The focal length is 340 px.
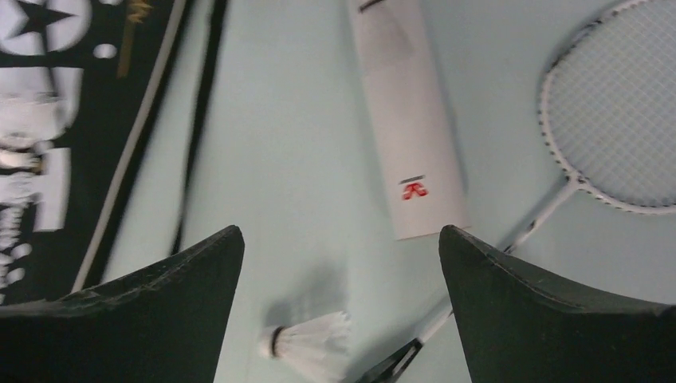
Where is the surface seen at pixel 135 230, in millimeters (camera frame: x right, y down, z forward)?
(-207, 38, 343)

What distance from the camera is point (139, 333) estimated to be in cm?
7.5

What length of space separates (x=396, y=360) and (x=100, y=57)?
425mm

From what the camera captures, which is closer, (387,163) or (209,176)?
(387,163)

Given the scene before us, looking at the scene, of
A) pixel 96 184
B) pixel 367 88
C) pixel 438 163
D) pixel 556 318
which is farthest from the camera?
pixel 96 184

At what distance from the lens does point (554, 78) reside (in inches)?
13.43

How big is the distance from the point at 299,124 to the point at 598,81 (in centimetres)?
30.2

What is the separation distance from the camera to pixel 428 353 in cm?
31.2

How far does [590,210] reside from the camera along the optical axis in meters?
0.323

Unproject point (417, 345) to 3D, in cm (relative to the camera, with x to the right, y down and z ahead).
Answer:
(6.7, 13.5, 30.2)

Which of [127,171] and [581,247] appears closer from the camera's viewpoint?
[581,247]

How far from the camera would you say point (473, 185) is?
0.333 meters

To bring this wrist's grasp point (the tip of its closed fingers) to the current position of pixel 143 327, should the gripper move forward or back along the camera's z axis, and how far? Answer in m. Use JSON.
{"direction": "back", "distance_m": 0.074}

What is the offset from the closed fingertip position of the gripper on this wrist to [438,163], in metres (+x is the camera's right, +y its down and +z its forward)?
(0.079, -0.041, 0.125)

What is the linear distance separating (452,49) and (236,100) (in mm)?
231

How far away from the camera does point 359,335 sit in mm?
319

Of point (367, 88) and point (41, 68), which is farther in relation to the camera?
point (41, 68)

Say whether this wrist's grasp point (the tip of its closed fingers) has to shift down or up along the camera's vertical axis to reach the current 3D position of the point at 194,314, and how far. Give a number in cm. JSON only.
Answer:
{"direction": "down", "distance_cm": 1.8}

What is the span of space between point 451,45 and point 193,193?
305mm

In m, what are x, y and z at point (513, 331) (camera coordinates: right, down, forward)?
(0.043, 0.034, 0.084)

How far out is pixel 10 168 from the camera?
34.8 centimetres

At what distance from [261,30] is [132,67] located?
0.462 ft

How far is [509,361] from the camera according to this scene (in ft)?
0.283

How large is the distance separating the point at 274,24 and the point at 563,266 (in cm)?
37.8

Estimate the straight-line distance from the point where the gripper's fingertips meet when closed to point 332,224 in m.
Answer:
0.186

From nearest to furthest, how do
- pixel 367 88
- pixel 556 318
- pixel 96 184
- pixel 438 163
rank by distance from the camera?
pixel 556 318
pixel 438 163
pixel 367 88
pixel 96 184

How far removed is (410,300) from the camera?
0.321m
